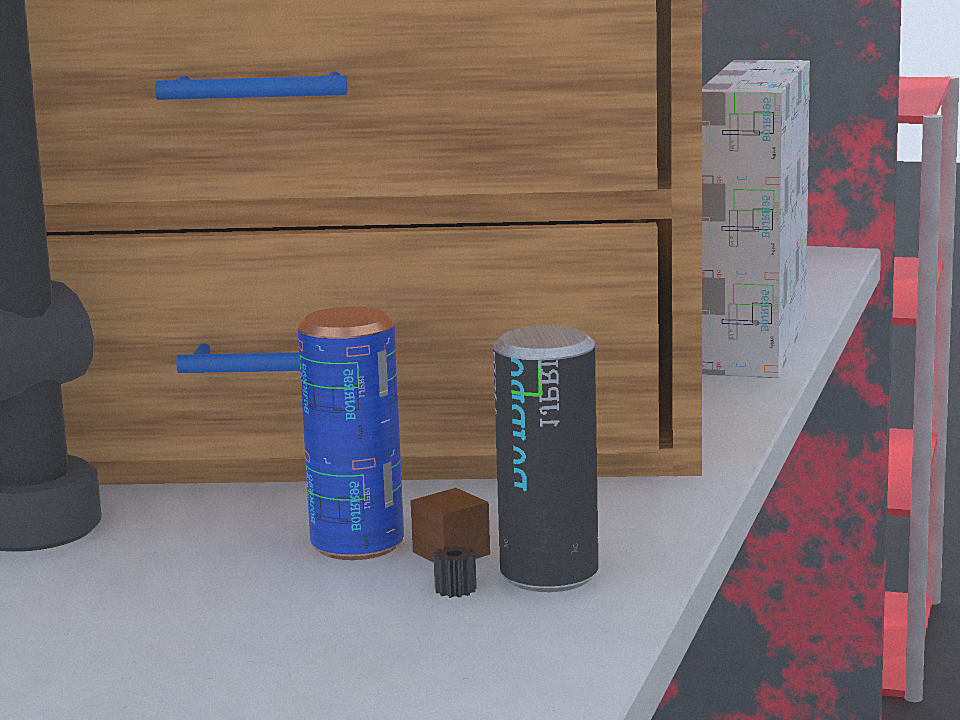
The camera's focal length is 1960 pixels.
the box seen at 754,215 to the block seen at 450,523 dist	41cm
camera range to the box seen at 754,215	137cm
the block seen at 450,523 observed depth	107cm
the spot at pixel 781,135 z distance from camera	135cm
